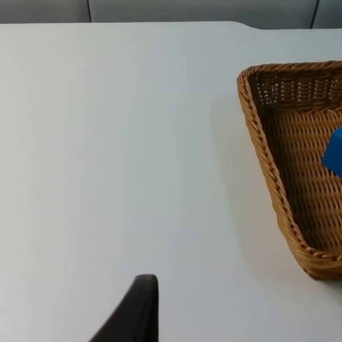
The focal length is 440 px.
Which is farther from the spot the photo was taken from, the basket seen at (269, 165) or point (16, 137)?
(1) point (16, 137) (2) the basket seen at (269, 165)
1
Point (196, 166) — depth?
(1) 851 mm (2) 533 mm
2
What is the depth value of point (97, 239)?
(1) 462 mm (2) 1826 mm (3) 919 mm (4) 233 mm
1
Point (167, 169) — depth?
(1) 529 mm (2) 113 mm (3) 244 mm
1
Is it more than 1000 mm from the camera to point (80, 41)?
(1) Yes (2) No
2
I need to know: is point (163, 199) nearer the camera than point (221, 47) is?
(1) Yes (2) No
1
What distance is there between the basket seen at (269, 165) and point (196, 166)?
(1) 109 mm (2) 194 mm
1
